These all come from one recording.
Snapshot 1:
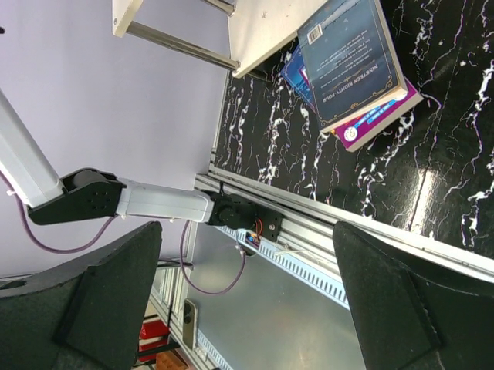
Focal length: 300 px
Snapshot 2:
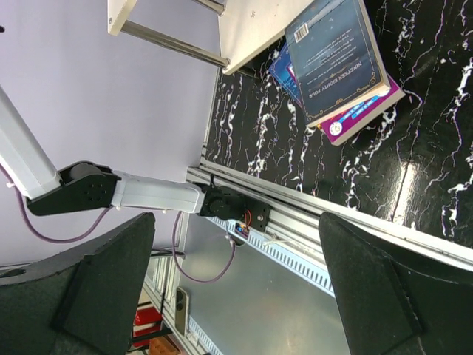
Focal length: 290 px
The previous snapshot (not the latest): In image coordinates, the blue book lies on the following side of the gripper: right.
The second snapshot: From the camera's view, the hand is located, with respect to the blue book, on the left.
